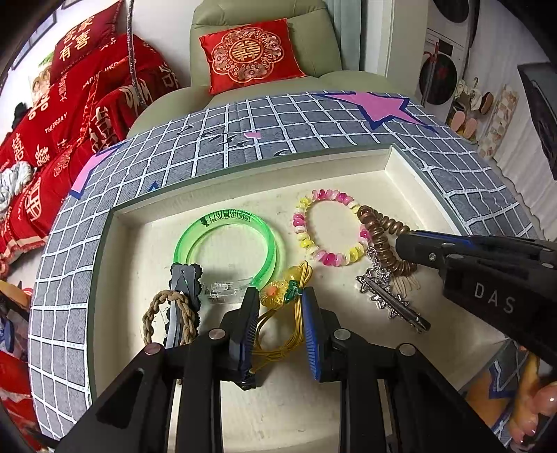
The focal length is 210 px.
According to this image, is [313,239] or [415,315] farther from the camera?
[313,239]

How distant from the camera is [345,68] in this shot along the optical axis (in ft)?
2.828

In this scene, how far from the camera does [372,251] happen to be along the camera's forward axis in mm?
149

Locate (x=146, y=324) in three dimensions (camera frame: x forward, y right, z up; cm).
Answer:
(11.3, -8.8, -5.6)

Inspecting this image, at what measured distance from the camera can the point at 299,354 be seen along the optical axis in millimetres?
118

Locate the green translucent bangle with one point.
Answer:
[226,244]

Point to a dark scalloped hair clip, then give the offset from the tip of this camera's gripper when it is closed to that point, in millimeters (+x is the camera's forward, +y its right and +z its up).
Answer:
(183, 289), offset (-9, -61, 3)

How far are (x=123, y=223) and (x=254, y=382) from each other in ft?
0.599

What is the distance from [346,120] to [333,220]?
0.663 ft

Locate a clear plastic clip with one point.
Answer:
(223,291)

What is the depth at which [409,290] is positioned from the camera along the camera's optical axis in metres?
0.135

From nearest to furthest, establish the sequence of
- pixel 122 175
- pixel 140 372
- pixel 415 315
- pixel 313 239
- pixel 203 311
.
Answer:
pixel 140 372 → pixel 415 315 → pixel 203 311 → pixel 313 239 → pixel 122 175

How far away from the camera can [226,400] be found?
0.337 ft

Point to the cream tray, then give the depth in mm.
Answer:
(352, 174), 202 mm

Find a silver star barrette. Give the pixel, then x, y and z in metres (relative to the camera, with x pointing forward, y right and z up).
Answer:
[390,296], at (0.126, 0.073, -0.039)

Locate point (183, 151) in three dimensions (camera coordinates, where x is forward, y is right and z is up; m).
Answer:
(0.255, -0.133, 0.118)

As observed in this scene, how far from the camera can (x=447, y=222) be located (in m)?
0.139

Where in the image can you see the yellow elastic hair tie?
(279, 343)

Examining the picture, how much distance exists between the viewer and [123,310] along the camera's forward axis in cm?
13.5

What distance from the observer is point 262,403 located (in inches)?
4.02

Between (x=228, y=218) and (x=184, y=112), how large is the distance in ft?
1.979

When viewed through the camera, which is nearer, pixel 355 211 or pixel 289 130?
pixel 355 211

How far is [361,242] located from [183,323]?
0.136 m
